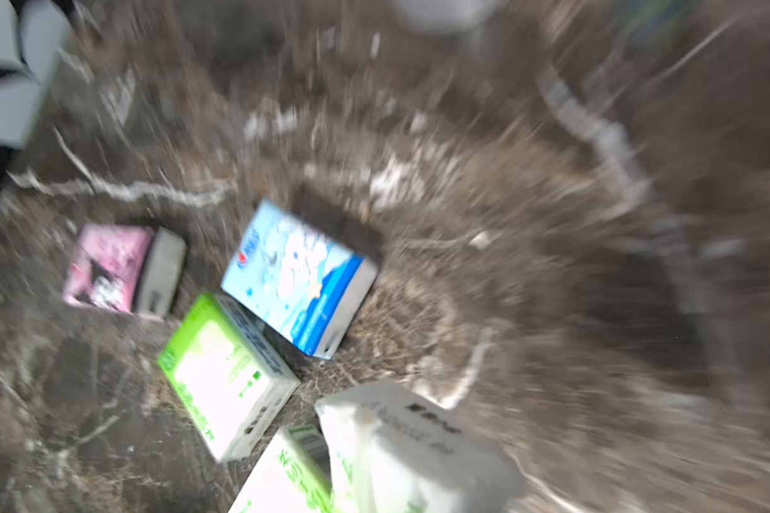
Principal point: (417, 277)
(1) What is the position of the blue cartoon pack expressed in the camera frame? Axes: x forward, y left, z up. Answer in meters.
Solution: 0.222, 0.064, 0.006
